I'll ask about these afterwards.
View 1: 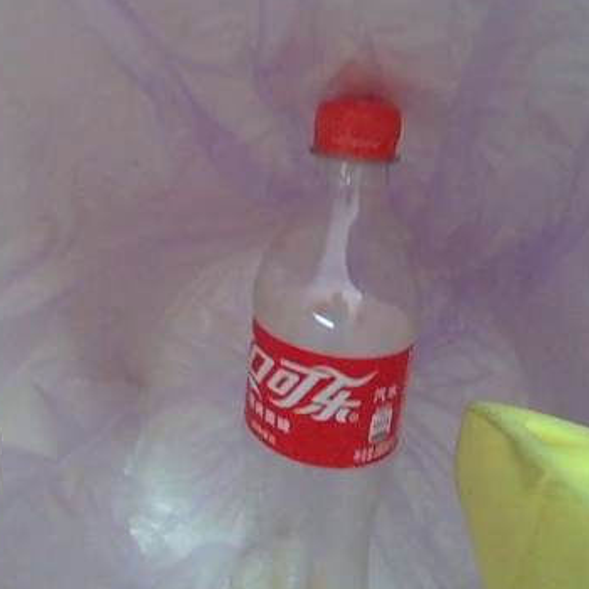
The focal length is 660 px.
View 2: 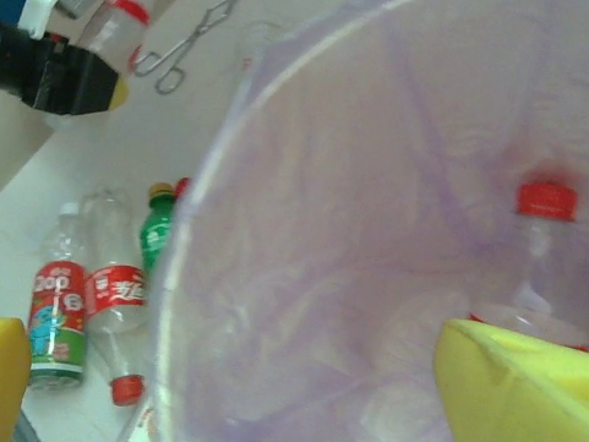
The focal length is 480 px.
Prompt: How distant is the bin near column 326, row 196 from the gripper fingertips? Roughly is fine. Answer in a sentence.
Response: Measured at the fingertips, my distance to the bin near column 326, row 196 is 18cm.

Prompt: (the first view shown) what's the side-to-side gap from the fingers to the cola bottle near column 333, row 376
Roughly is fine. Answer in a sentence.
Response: The horizontal offset in the image from the tool tip to the cola bottle near column 333, row 376 is 4cm right.

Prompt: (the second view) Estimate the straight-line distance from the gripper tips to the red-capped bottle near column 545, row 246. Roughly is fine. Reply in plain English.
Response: Distance from the fingertips to the red-capped bottle near column 545, row 246: 26cm.

